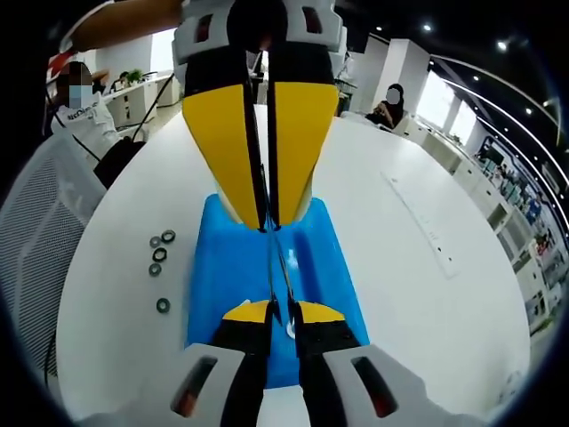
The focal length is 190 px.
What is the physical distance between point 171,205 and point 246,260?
13.5cm

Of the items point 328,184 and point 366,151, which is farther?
point 366,151

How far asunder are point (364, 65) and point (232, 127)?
4781mm

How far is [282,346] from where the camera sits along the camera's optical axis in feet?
0.444

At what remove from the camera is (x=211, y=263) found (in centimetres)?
16.9

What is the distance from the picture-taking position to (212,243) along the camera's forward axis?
17.9cm

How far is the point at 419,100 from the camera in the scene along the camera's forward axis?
2.919m

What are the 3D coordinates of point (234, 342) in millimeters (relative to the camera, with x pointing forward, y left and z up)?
(62, 21, -51)

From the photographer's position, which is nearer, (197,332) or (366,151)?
(197,332)

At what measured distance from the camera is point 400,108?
1.728 meters

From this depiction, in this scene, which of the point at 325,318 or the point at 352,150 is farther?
the point at 352,150

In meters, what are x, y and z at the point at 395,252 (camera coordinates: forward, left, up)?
(0.239, -0.158, -0.050)

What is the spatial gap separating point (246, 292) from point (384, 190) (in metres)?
0.329

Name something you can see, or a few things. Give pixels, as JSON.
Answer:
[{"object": "thin tweezers", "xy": [270, 268]}]

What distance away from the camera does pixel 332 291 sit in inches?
6.06

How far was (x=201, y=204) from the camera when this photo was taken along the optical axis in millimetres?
237

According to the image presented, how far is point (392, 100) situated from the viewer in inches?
68.32

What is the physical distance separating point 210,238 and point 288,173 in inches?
5.56
